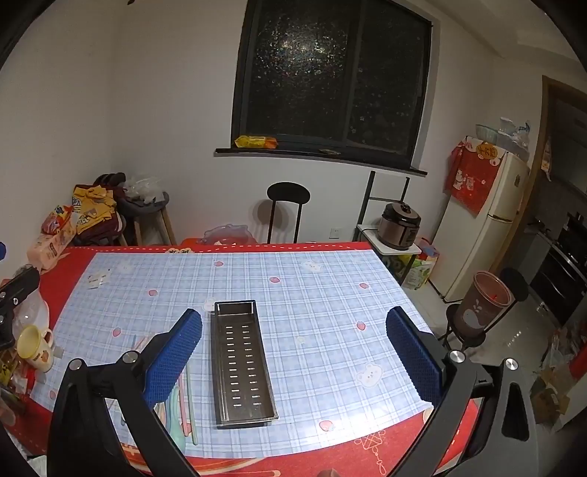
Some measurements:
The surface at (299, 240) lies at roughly one hundred seventy-two centimetres from the camera.
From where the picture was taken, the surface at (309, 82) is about one hundred twenty-two centimetres away.
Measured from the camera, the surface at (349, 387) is thirty-nine centimetres away.
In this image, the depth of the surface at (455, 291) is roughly one hundred fifty-four centimetres.
